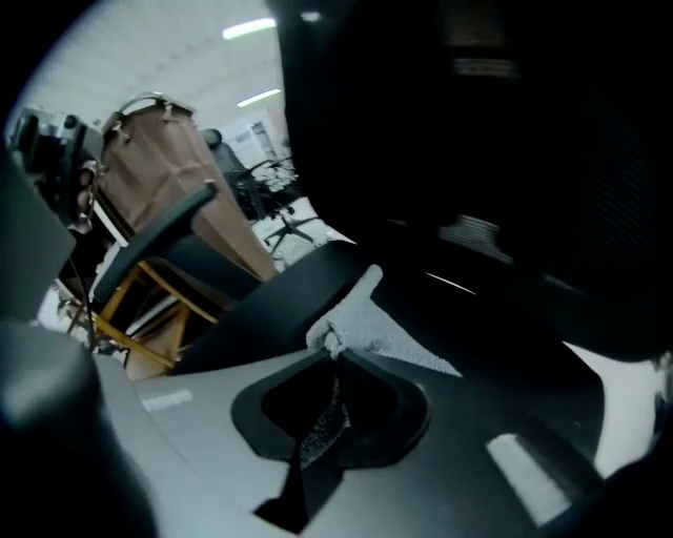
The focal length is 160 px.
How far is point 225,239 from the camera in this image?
471 mm

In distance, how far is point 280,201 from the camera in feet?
3.224

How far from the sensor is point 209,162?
1.426ft

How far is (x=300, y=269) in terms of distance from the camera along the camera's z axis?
0.900ft

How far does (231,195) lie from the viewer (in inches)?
23.98

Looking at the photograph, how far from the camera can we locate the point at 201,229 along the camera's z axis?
1.349ft

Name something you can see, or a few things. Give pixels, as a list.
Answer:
- dark seat [494, 316]
- cloth [368, 321]

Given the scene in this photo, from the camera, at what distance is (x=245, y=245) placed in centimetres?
61.3

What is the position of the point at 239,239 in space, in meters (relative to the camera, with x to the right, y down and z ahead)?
(-0.389, -0.118, 0.570)

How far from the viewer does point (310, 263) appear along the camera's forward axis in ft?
0.915
